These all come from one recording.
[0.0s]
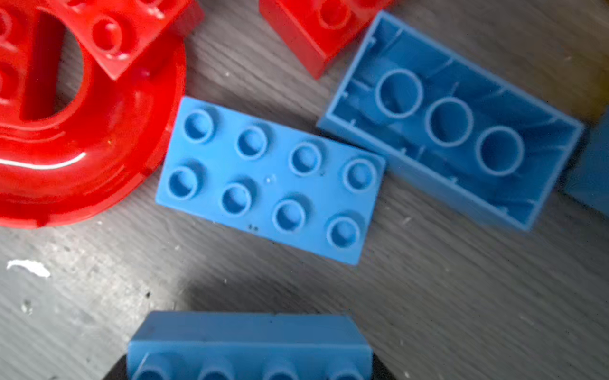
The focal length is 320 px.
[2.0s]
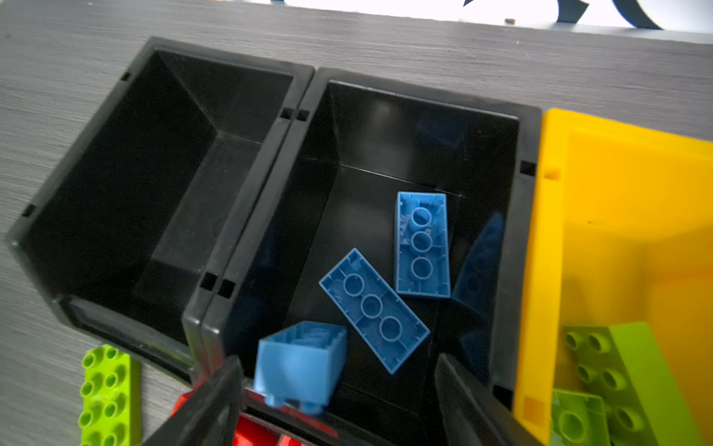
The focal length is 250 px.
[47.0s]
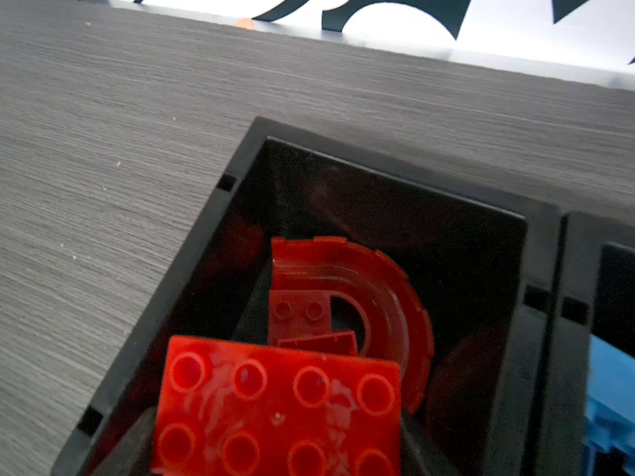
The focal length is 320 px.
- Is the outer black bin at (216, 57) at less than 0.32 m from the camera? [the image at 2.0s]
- yes
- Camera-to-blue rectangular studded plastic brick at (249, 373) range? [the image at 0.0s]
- 0.076 m
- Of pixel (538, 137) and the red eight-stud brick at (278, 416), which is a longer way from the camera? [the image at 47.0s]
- pixel (538, 137)
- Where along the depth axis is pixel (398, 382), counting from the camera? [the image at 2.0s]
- 0.154 m
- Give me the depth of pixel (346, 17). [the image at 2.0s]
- 0.292 m
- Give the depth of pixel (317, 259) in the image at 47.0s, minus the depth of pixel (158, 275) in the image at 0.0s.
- 0.069 m
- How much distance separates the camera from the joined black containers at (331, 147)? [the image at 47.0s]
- 0.134 m
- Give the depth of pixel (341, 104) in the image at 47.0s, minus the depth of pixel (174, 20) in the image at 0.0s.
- 0.170 m
